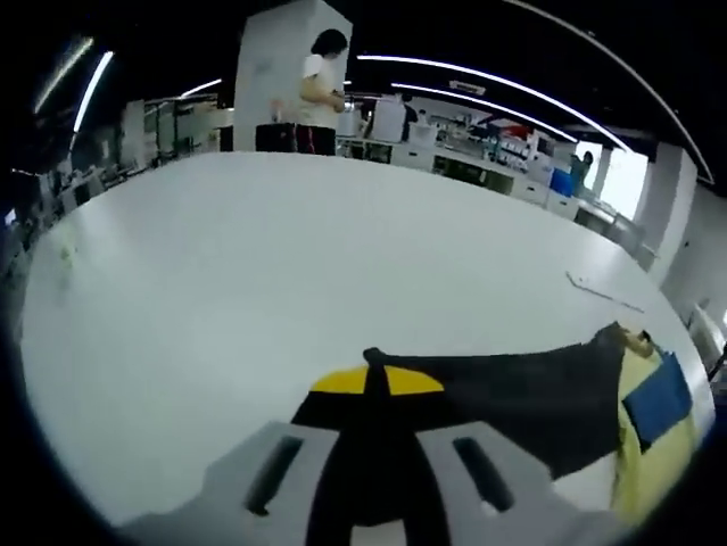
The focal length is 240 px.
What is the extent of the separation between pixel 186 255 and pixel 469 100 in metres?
6.706

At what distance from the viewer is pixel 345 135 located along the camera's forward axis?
2.124 metres

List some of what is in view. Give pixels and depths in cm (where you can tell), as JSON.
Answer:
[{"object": "white pillar", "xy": [277, 69]}, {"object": "white table", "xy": [282, 263], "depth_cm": 27.1}]

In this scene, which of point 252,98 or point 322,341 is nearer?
point 322,341

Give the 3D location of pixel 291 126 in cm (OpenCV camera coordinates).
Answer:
(-71.8, -142.1, 195.8)

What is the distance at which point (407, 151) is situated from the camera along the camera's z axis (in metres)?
1.960

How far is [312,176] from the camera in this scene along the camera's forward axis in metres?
0.618

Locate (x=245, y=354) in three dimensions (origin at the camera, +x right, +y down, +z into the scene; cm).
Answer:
(-9.4, 6.4, 16.5)

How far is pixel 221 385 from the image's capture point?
0.455ft

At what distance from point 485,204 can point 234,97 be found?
290.2 centimetres

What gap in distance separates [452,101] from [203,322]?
652.0cm

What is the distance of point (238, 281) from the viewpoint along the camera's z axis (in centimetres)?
23.4

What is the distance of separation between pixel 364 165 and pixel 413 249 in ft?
2.023

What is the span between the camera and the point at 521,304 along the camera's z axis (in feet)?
0.821

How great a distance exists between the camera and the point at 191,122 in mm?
3143

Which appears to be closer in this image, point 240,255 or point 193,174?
point 240,255

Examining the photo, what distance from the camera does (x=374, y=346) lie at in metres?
0.189

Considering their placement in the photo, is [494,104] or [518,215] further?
[494,104]
